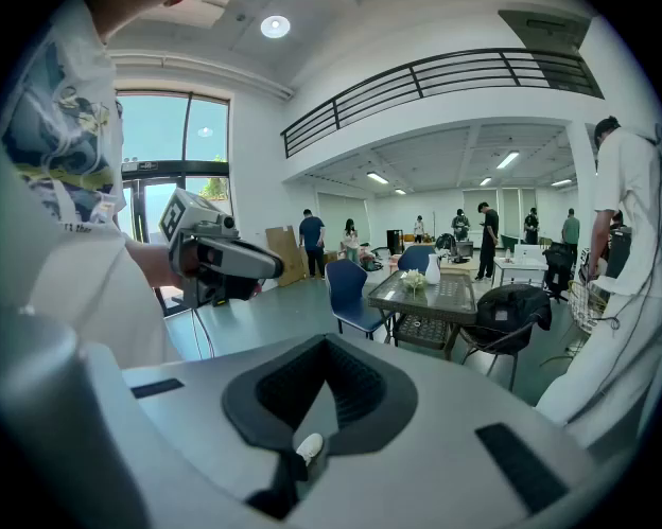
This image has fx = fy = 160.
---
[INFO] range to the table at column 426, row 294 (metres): 0.91
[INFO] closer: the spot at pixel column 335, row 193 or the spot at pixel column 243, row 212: spot at pixel column 243, row 212
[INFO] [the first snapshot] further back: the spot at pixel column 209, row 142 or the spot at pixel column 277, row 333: spot at pixel column 209, row 142
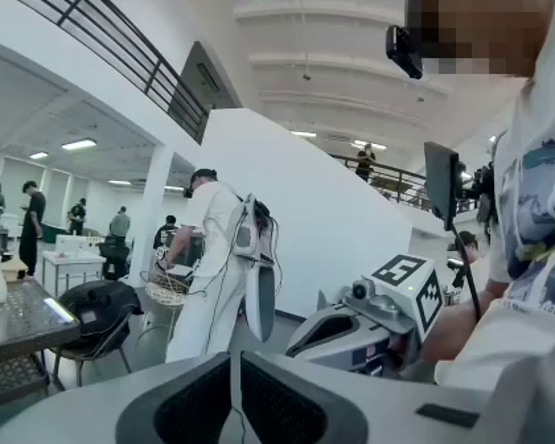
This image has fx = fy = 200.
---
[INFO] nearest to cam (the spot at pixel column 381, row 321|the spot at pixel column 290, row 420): spot at pixel column 290, row 420
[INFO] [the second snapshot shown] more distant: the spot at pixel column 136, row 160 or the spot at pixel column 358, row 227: spot at pixel column 136, row 160
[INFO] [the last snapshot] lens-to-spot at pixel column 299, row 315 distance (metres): 3.11
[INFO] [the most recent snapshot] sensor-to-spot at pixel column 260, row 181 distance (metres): 3.51
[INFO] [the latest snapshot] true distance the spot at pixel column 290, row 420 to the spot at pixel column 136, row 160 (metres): 5.67
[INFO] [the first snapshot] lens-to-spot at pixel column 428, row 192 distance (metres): 5.60
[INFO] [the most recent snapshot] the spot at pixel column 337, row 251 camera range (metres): 3.26
